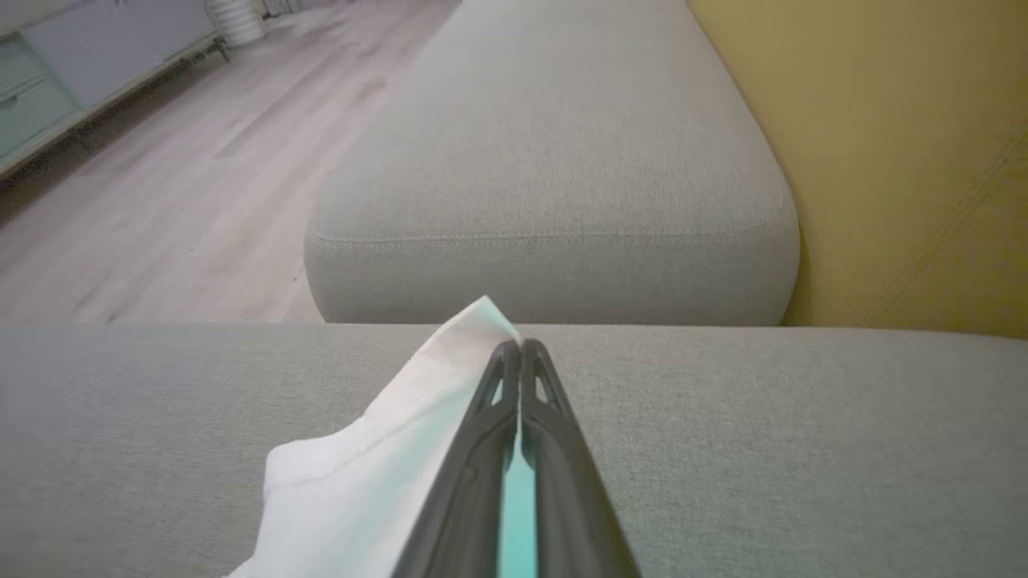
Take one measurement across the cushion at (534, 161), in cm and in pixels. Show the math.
True size ~ 50.8 cm
Endpoints: (343, 160), (775, 163)
Size in pixels = sqrt((775 - 343)**2 + (163 - 160)**2) = 432 px
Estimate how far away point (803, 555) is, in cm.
16.6
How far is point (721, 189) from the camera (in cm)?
39.3
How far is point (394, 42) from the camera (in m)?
2.07
